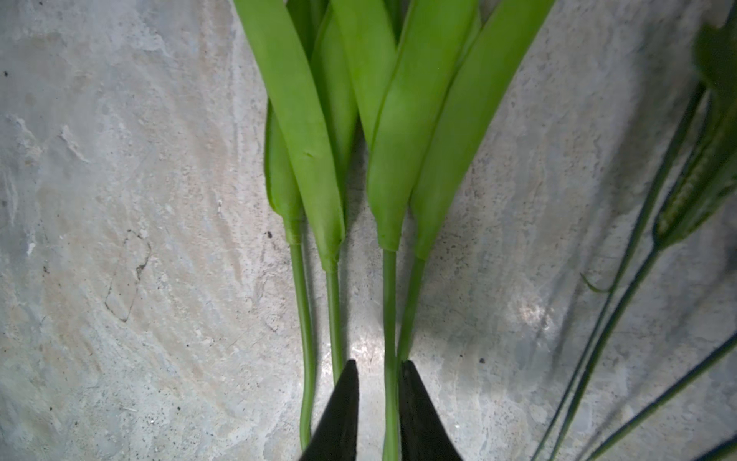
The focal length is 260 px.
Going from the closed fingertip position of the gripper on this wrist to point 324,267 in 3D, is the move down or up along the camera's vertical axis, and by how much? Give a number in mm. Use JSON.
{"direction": "up", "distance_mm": 35}

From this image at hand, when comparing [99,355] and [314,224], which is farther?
[99,355]

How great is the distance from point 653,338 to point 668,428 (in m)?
0.03

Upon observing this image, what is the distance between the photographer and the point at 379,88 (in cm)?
8.0

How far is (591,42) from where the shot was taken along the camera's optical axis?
0.09 metres

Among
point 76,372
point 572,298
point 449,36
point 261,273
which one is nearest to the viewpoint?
point 449,36

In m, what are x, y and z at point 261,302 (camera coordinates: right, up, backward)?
(-0.058, -0.035, -0.131)

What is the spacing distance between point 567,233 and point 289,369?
13.6 centimetres

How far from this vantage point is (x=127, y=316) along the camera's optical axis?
0.15 meters

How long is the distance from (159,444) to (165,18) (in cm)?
22.8

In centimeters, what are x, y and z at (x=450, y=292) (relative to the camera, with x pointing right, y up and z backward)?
(3.1, -2.5, -10.7)

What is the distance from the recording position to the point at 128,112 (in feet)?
0.45

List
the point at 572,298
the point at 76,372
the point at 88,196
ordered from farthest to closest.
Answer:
the point at 76,372 → the point at 88,196 → the point at 572,298

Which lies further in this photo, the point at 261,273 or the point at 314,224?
the point at 261,273

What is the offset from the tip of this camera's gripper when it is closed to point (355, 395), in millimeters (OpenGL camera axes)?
(-7, 0, 12)

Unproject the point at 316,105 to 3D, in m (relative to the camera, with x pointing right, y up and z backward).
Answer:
(-0.019, 0.037, -0.085)

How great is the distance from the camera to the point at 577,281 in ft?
0.31

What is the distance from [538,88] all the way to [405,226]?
6.6cm

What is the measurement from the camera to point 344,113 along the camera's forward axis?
89 mm

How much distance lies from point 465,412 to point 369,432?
47mm

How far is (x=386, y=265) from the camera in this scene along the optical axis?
4.13 inches

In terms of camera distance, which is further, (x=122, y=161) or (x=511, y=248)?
(x=122, y=161)

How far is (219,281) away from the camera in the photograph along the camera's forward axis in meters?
0.14

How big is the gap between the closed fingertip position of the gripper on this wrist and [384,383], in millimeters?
29

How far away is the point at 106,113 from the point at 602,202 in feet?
0.78

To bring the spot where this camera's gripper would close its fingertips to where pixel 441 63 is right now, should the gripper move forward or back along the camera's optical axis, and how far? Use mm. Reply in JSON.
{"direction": "back", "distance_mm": 18}

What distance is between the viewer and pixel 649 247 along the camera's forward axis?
0.09 metres
